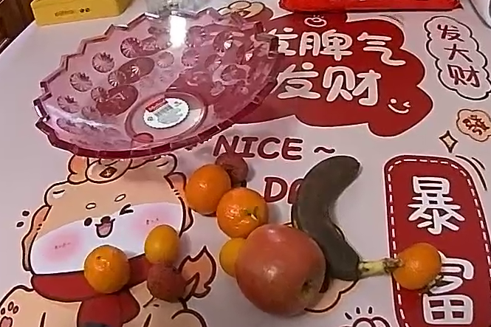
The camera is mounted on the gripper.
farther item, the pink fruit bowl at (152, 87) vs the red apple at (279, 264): the pink fruit bowl
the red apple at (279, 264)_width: 6 cm
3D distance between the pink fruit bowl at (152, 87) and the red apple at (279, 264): 34 cm
